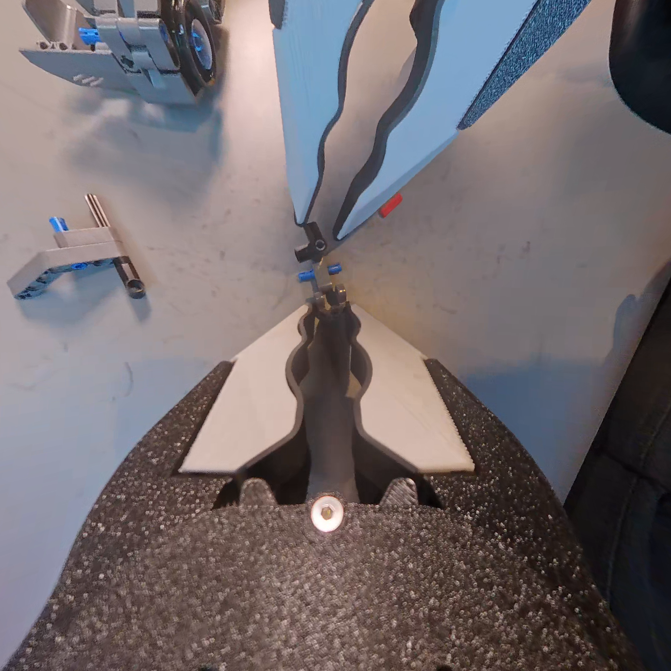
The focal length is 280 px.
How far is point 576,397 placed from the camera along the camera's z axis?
0.183 m

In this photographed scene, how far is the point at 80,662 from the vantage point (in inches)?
1.45

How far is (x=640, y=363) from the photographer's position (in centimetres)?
17.9

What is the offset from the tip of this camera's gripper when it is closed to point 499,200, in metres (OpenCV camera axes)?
(0.106, -0.073, 0.029)

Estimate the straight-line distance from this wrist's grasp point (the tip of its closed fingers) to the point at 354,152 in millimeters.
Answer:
95

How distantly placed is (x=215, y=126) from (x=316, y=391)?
155 mm

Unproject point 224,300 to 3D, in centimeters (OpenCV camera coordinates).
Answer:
(-5.9, -1.9, 15.0)

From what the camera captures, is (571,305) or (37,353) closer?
(37,353)

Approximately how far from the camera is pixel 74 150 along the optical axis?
14.1cm

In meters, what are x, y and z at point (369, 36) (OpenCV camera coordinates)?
(0.021, -0.183, 0.172)

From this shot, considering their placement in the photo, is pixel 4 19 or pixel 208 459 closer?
pixel 208 459

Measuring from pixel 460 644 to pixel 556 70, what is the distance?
1.002 ft

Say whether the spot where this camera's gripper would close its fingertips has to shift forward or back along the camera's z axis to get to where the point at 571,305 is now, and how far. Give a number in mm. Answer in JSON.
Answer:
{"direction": "forward", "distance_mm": 33}

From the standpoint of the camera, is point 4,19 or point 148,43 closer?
point 148,43

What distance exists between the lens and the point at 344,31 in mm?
82

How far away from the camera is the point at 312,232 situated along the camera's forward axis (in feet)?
0.442

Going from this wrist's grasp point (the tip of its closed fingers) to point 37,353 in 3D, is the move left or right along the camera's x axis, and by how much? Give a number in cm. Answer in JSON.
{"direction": "left", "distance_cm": 14.1}

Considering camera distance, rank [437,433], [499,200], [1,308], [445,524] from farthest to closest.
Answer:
[499,200], [1,308], [437,433], [445,524]

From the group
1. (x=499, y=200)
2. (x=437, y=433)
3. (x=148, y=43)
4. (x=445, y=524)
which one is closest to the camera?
(x=445, y=524)

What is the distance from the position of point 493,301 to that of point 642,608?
160 millimetres

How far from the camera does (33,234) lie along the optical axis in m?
0.136

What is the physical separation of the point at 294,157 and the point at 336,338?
0.088m

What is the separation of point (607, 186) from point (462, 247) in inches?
4.84

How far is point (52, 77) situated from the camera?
0.141 m

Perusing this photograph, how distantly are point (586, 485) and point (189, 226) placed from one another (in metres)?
0.273

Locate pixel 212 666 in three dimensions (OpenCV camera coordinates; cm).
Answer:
(-1.6, 4.3, 3.7)

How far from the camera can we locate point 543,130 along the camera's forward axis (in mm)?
190
